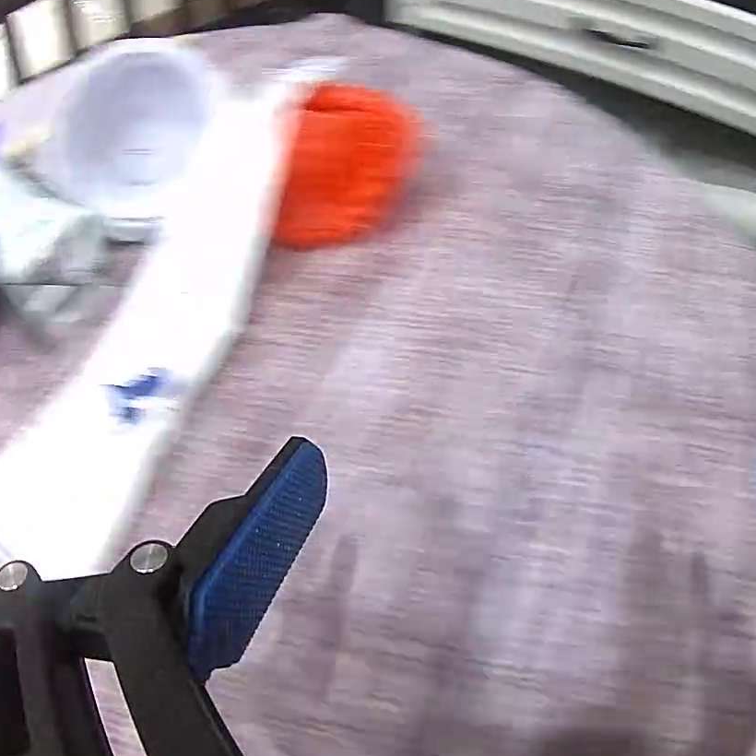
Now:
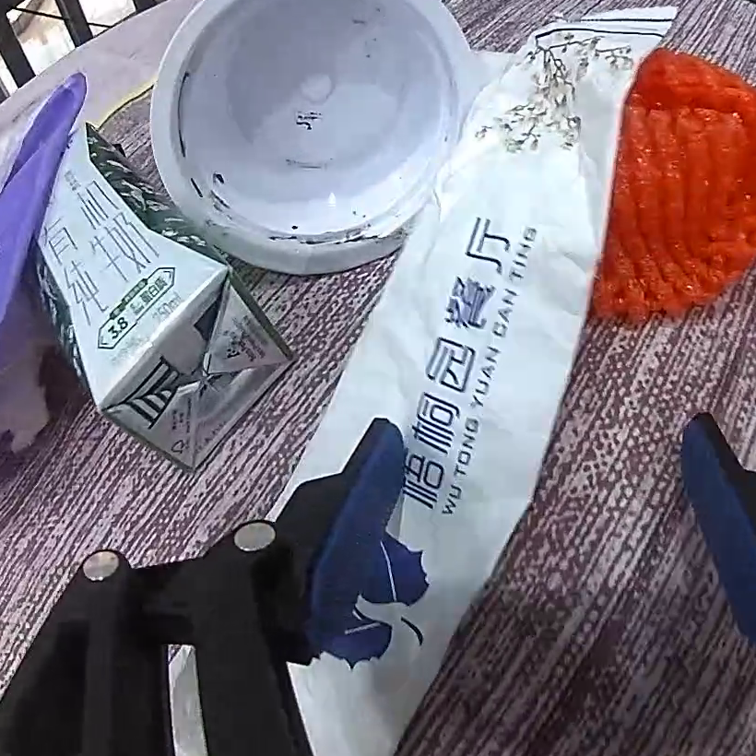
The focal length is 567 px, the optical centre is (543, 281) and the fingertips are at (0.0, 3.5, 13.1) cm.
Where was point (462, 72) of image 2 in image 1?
[218, 113]
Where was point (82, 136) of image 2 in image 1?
out of view
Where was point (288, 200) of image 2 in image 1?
[126, 201]
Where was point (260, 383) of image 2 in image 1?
[98, 300]
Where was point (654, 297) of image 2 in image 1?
[318, 229]
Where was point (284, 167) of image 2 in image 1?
[126, 183]
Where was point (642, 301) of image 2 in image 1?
[312, 233]
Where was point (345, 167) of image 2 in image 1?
[164, 183]
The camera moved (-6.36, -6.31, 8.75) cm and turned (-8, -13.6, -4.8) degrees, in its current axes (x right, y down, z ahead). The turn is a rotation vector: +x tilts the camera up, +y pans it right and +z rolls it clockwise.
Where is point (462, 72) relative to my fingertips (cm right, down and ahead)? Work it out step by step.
Same point in image 1: (218, 113)
Lens distortion: too large to triangulate
Estimated depth: about 14.5 cm
Right of the camera: about -2.2 cm
Down from the camera: about -5.6 cm
Offset = (right, down, depth) - fingertips = (-2.2, -5.6, 14.5) - (0.0, 3.5, 13.1) = (-2.2, -9.1, 1.4) cm
Between the fingers? no
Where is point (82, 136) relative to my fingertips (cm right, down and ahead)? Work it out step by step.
Same point in image 1: out of view, so can't triangulate
Estimated depth: about 14.2 cm
Right of the camera: about -15.9 cm
Down from the camera: about -5.0 cm
Offset = (right, down, depth) - fingertips = (-15.9, -5.0, 14.2) - (0.0, 3.5, 13.1) = (-15.9, -8.5, 1.1) cm
Between the fingers? no
